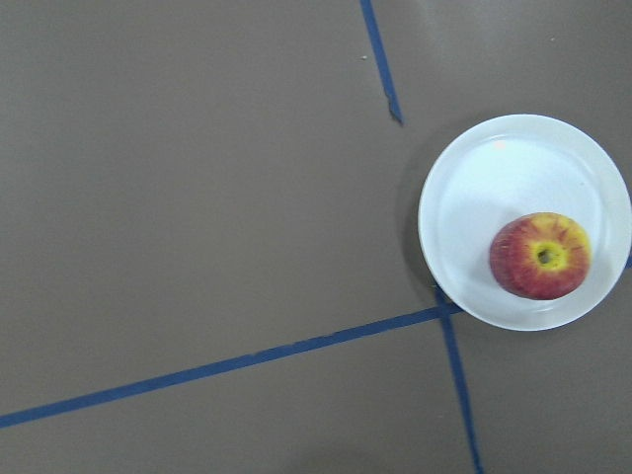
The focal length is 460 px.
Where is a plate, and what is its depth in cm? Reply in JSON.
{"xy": [514, 167], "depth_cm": 40.2}
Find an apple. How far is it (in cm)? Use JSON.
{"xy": [540, 252], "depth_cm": 37.2}
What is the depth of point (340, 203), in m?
0.403
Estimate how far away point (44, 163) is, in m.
0.394
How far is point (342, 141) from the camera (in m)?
0.408
